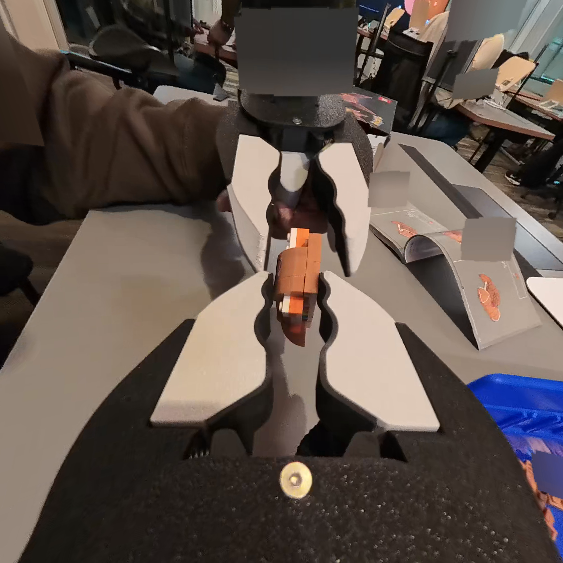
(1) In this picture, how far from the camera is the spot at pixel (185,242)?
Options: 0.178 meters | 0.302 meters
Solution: 0.302 meters
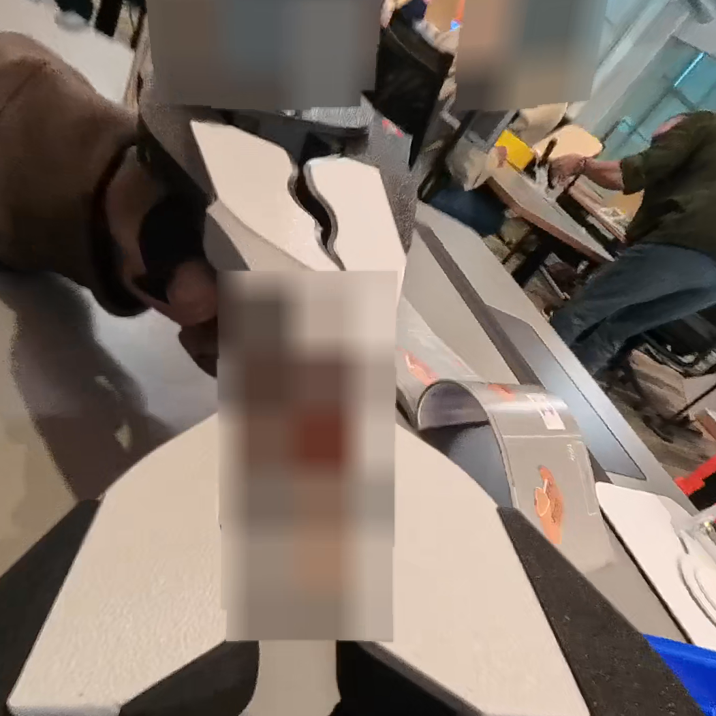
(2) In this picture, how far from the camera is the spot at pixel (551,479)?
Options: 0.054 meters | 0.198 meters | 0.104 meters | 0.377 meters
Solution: 0.377 meters
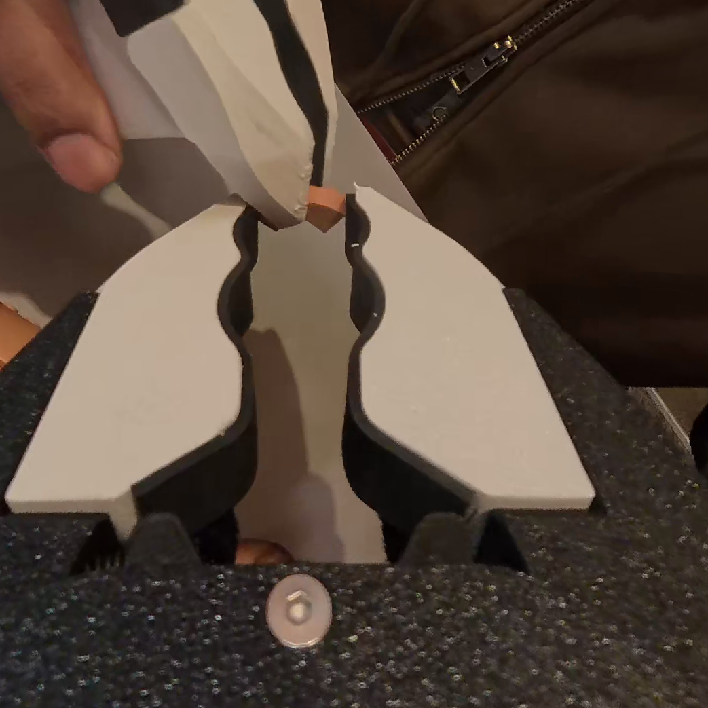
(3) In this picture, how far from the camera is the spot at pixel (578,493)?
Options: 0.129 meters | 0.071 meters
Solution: 0.071 meters
